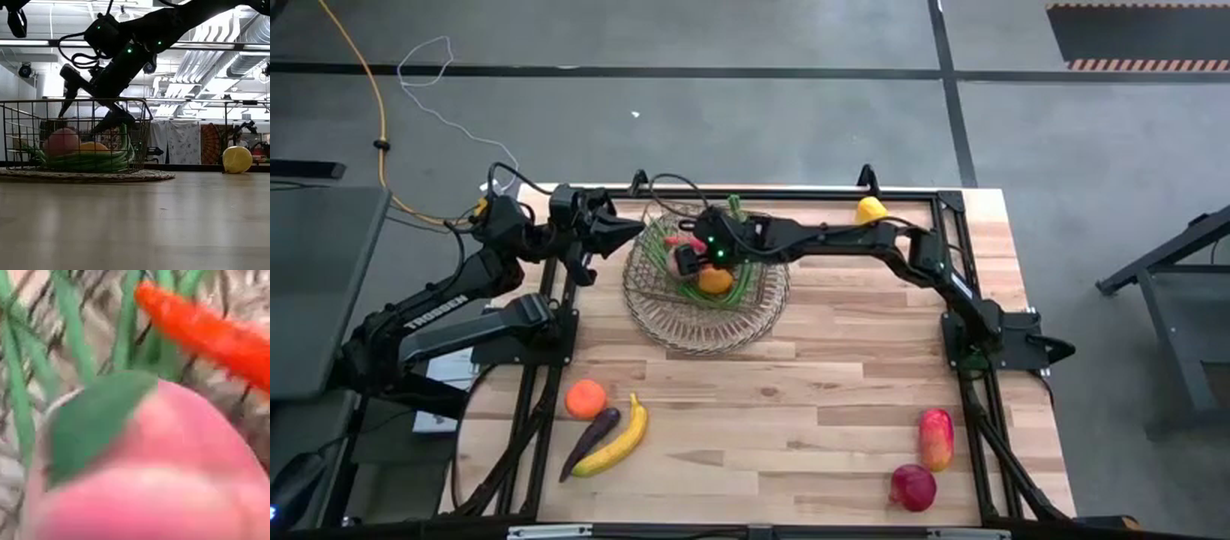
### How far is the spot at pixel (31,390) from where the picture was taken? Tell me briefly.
Somewhere near 0.243 meters.

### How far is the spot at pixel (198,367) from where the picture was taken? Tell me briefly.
Somewhere near 0.213 meters.

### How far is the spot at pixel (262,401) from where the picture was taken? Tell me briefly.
Somewhere near 0.197 meters.

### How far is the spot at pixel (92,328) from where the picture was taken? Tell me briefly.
Somewhere near 0.242 meters.

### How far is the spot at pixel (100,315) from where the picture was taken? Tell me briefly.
Somewhere near 0.242 meters.

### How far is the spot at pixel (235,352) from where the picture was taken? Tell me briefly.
Somewhere near 0.179 meters.

